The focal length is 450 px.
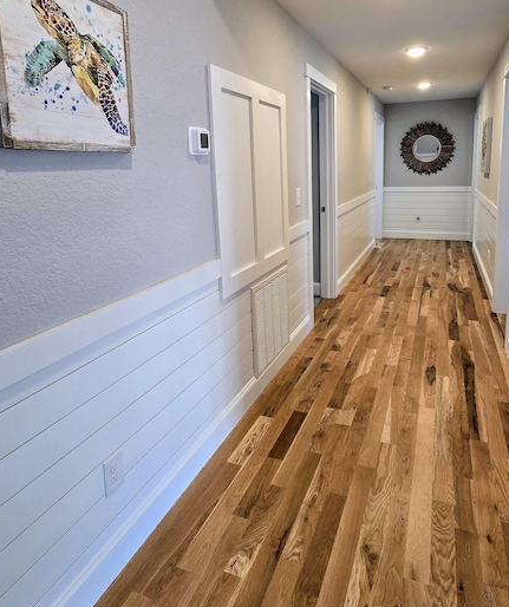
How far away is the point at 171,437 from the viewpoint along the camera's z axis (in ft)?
6.25

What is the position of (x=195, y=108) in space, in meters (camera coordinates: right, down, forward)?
(-0.24, -0.83, 1.87)

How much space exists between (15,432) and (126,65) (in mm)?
1136

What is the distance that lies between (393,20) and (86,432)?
10.4 feet

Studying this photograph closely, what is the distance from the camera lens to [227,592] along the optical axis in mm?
1515

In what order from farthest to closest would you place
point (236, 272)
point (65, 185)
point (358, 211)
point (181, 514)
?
point (358, 211) > point (236, 272) > point (181, 514) > point (65, 185)

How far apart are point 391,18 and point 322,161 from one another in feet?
4.83

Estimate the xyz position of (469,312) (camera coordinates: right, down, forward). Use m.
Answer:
(1.94, 0.08, 3.87)

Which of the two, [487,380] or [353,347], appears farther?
[353,347]

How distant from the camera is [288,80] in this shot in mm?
2928

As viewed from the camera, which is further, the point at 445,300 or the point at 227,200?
the point at 445,300

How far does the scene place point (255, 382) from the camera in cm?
267

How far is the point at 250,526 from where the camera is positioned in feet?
5.80

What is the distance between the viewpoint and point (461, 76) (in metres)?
4.93

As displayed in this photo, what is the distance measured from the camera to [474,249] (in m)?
6.06

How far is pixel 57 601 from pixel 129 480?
38 centimetres

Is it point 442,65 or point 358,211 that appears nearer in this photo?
point 442,65

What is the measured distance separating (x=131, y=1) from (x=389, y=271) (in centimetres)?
464

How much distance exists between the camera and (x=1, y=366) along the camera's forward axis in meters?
1.13

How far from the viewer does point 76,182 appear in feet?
4.35

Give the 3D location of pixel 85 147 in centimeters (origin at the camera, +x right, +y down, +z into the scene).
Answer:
(-48, -46, 132)

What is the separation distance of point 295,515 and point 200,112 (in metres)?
1.70

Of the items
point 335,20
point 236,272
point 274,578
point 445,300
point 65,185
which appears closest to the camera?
point 65,185
